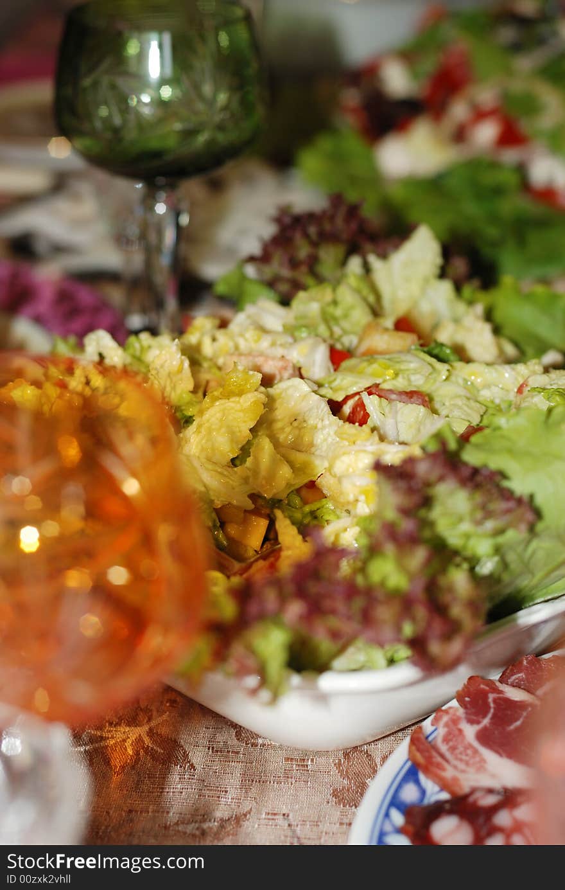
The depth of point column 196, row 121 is 74.2 cm.
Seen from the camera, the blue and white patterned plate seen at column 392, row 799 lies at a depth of 50.0 cm.
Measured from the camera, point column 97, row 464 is 46.4 cm away.
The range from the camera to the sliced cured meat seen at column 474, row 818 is 48.8 cm.
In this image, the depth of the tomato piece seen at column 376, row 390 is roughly 59.0 cm.
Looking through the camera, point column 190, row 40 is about 73.4 cm away.
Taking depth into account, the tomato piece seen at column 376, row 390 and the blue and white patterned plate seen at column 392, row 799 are 18.4 cm apart.
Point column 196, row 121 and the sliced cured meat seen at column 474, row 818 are 43.0 cm apart.
